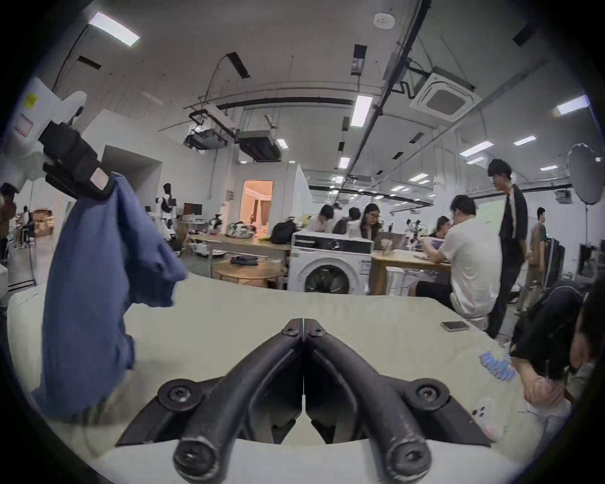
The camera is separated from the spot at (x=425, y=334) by 0.50 metres.
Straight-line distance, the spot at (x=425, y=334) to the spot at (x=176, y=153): 6.20 metres.
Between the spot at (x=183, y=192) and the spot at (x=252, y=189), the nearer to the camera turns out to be the spot at (x=183, y=192).
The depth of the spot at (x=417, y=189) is 7.33 metres.
